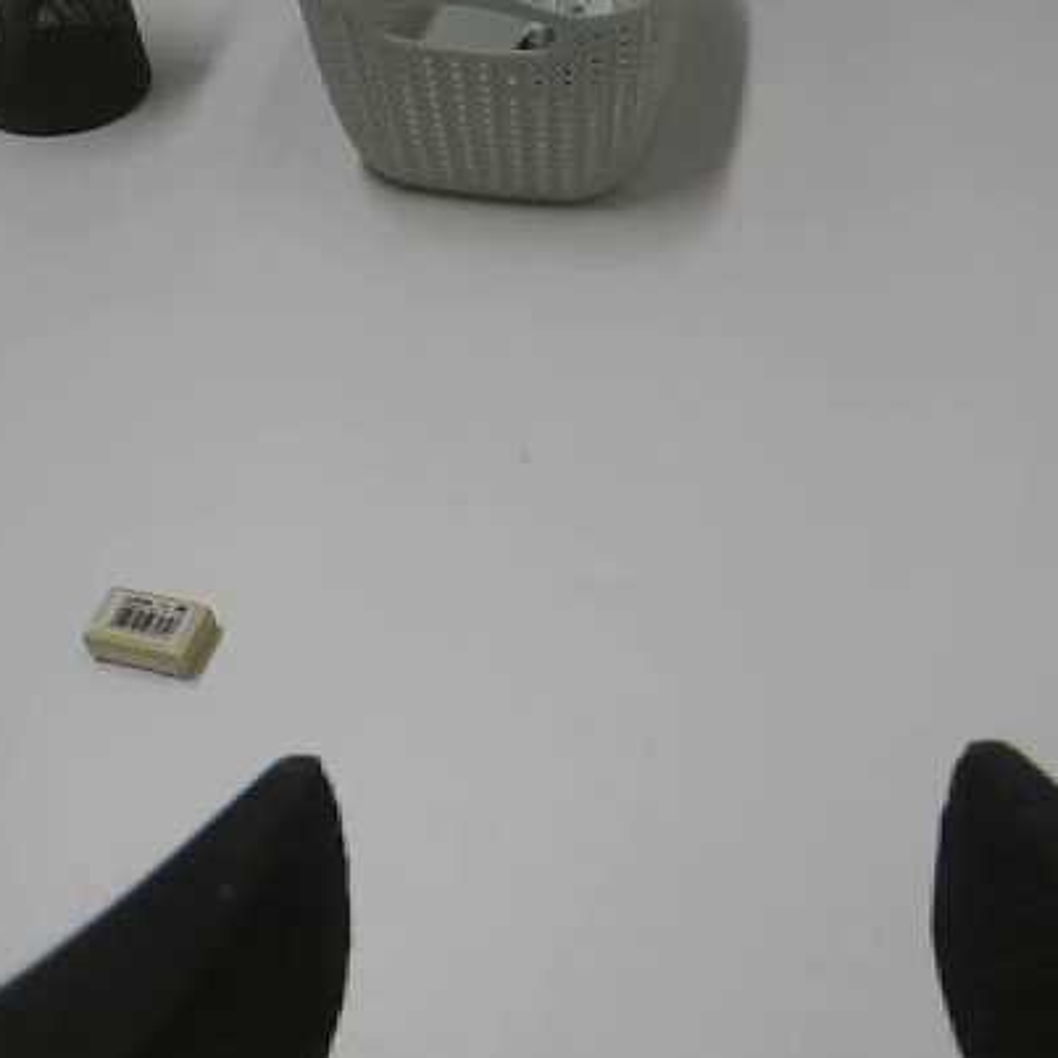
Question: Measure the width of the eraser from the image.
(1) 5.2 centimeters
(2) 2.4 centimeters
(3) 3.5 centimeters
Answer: (2)

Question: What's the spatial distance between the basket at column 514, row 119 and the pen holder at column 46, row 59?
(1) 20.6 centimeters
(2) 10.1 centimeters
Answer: (1)

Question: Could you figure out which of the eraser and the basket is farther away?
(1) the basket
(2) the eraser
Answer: (1)

